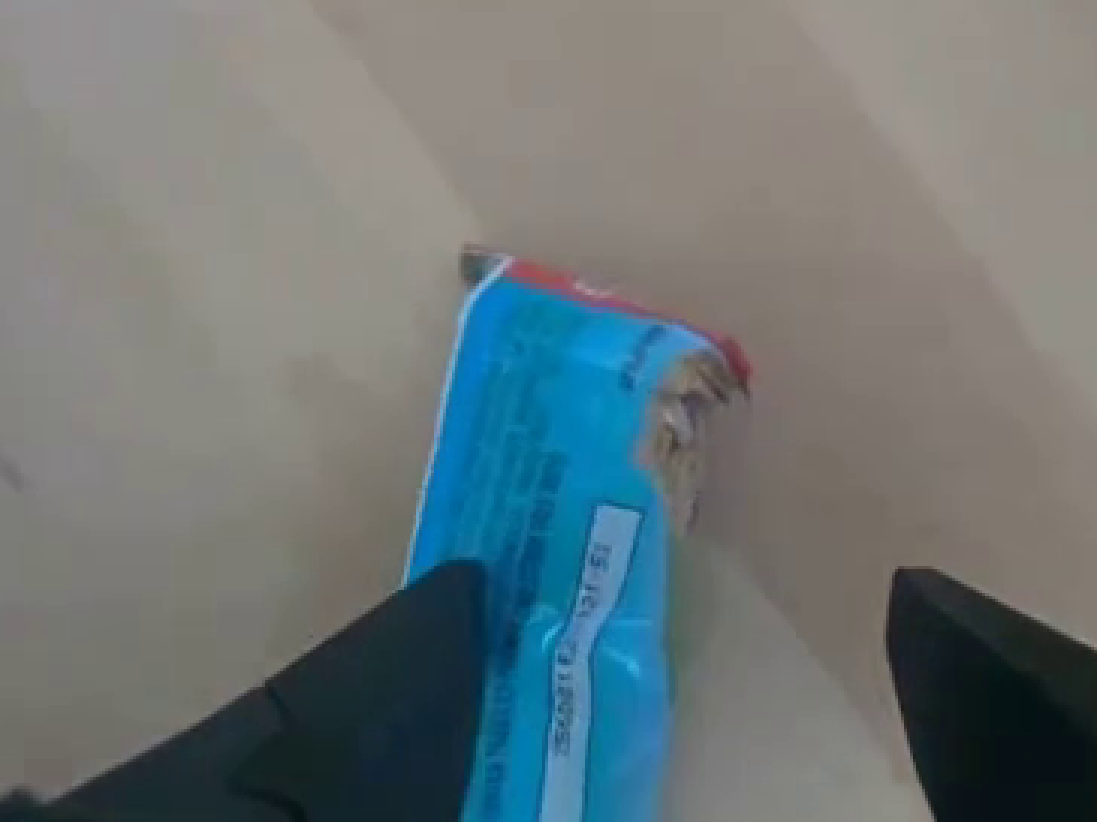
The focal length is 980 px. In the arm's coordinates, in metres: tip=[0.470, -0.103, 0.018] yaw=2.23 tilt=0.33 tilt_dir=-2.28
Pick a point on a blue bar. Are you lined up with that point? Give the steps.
Blue bar: at (559, 712)
Spot straight below the gripper: (696, 592)
Offset right in the picture ≈ -0.015 m
Offset up in the picture ≈ -0.008 m
Picture right, in the arm's axes = (cos(yaw), sin(yaw)) = (cos(2.23), sin(2.23)) = (-0.612, 0.790)
Picture up, in the arm's axes = (-sin(yaw), cos(yaw)) = (-0.790, -0.612)
Move = offset right * picture right + offset up * picture up = -0.015 * (-0.612, 0.790) + (-0.008) * (-0.790, -0.612) = (0.015, -0.007) m
Goal = tip + move = (0.470, -0.103) + (0.015, -0.007) = (0.485, -0.110) m
Distance to move = sqrt(0.015^2 + (-0.007)^2) = 0.017 m
Lined up (within 0.02 m)? 0.017 < 0.02, so yes
